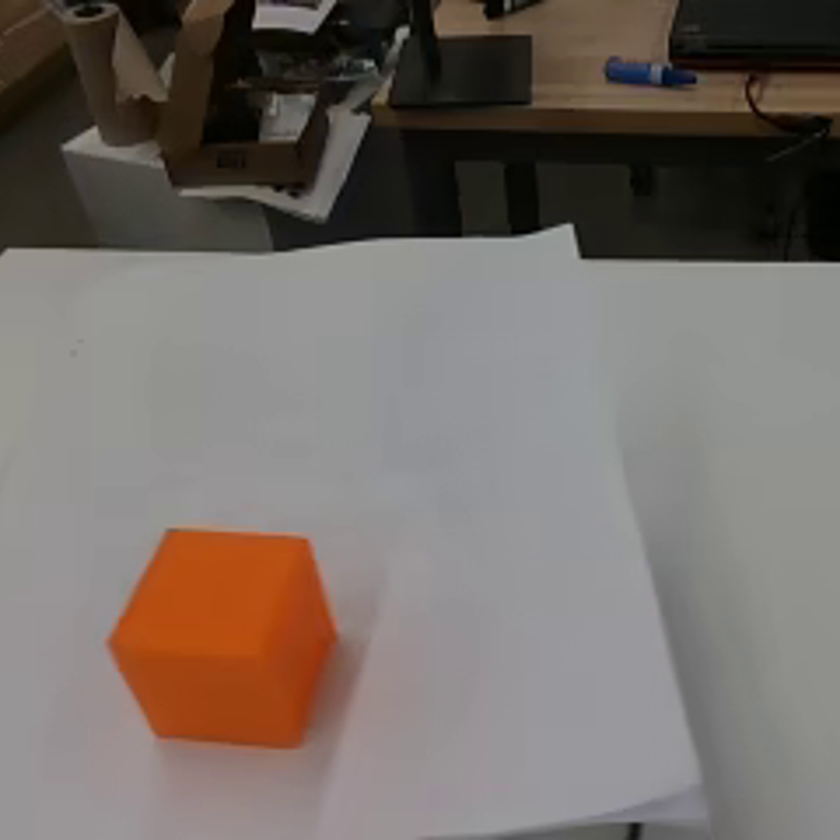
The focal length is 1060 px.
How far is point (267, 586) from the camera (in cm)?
27.8
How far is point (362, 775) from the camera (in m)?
0.279
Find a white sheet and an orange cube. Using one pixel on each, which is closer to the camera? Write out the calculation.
White sheet: at (453, 526), depth ≈ 34.6 cm
Orange cube: at (225, 638), depth ≈ 26.7 cm
Comparison: 26.7 < 34.6
Closer: orange cube
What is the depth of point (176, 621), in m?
0.272
